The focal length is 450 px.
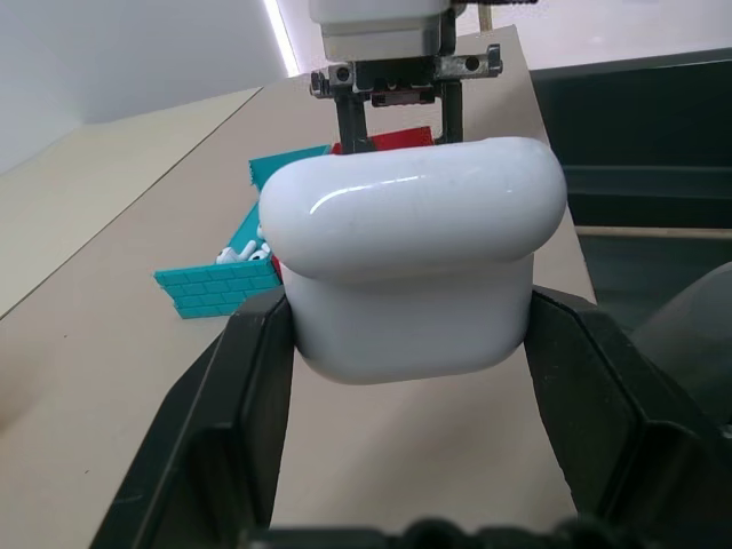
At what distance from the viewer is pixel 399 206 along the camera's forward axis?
7.0 centimetres

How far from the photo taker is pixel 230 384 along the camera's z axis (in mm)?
65

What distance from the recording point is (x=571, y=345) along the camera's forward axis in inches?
2.99

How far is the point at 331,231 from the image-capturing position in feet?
0.230

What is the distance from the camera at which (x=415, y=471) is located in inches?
5.69

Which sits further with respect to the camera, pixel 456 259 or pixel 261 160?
pixel 261 160

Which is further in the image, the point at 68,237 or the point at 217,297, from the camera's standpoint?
the point at 68,237

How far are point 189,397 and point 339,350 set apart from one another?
0.031m

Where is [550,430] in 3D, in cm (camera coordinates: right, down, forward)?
(3.5, 2.9, 8.3)

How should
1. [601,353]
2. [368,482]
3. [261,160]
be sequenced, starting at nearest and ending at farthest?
1. [601,353]
2. [368,482]
3. [261,160]

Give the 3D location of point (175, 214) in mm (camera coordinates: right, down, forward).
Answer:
(-155, -52, 367)

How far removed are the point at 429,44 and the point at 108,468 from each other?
0.201 meters

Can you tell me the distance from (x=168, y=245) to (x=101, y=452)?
17.0cm

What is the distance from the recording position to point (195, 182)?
414 millimetres

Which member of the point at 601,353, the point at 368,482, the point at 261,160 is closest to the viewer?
the point at 601,353

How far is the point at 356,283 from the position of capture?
8.1cm

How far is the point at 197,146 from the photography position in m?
0.501

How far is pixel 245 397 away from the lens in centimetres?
6.3

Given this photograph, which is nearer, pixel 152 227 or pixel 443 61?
pixel 443 61

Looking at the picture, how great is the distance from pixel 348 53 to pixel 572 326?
0.119 meters

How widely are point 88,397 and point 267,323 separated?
0.612 feet

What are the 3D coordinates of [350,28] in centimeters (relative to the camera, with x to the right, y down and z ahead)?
(-0.5, -8.1, 14.4)

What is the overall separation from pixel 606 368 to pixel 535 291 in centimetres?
2.8
